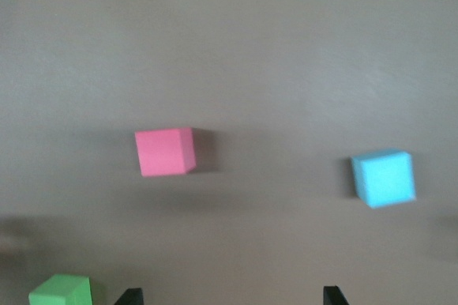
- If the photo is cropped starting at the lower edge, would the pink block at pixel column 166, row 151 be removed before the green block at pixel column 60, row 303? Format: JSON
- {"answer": "no"}
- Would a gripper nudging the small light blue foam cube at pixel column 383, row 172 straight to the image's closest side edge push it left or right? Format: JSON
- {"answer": "right"}
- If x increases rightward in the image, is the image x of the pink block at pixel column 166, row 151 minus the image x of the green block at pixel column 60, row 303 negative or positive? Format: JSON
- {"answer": "positive"}
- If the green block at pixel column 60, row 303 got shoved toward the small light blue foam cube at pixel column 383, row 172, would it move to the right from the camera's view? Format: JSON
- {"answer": "yes"}
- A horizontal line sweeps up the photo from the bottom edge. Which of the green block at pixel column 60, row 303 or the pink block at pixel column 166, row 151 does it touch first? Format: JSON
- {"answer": "the green block"}
